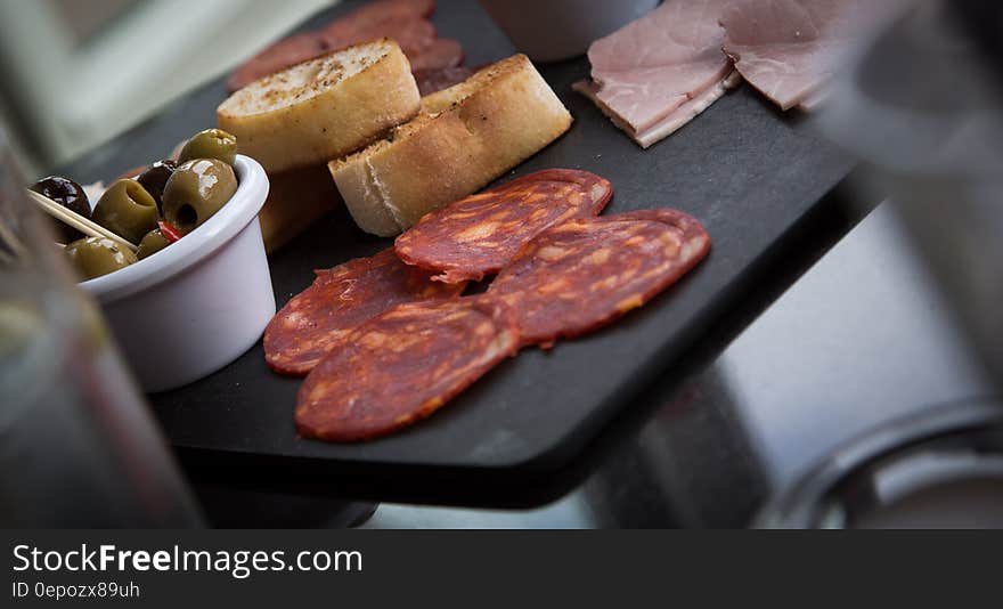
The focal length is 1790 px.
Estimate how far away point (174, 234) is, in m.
0.503
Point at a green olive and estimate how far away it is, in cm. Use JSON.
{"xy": [197, 192], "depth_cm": 50.1}
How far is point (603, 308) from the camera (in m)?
0.465
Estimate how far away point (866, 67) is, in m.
0.349
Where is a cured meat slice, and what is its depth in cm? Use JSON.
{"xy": [404, 366], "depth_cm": 46.7}
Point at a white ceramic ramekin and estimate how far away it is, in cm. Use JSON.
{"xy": [195, 294], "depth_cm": 50.3}
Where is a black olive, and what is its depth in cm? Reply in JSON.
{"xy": [66, 200], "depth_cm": 51.4}
